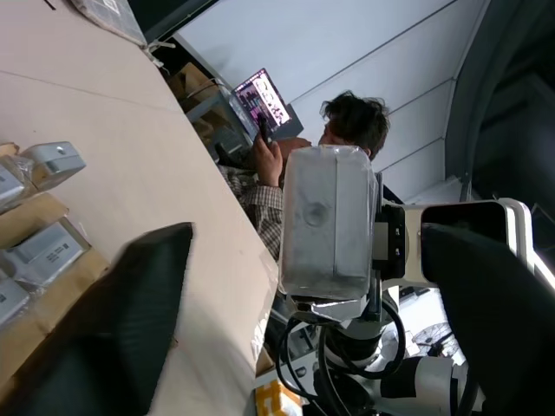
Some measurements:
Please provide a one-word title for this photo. Workshop
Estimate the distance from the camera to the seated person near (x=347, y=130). The scene depth at the seated person near (x=347, y=130) is 0.916 meters.
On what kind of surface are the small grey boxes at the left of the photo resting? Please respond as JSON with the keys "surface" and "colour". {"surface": "tabletop", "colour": "beige"}
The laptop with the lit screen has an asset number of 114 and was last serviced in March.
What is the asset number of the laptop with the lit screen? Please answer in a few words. Asset number 114
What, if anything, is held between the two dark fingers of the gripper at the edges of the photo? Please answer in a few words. Nothing is held
